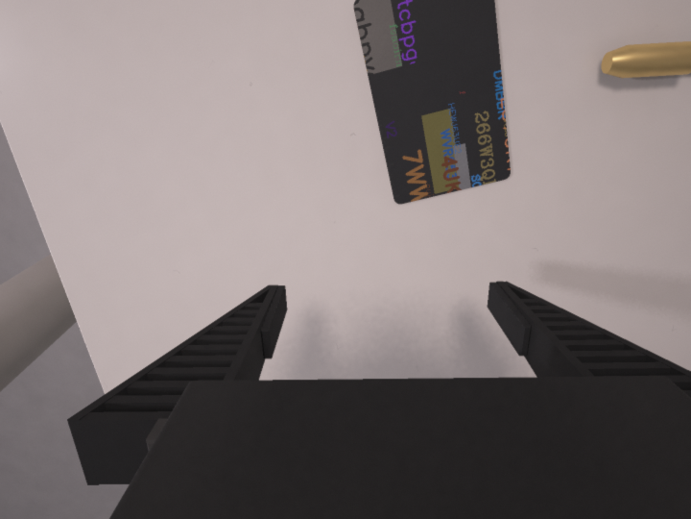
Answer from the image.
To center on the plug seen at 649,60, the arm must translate right.
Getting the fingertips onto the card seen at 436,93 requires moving 0.9 in to the right, 2.5 in up and 2.5 in forward.
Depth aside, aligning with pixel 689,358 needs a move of 6.9 in to the right and 2.9 in down.
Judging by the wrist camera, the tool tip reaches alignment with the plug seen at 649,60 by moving up.
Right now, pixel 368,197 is 2.8 in from the gripper tips.
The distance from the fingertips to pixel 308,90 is 3.8 in.
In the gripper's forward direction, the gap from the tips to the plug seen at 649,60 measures 2.1 in.
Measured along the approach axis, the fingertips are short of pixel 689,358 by 3.0 in.
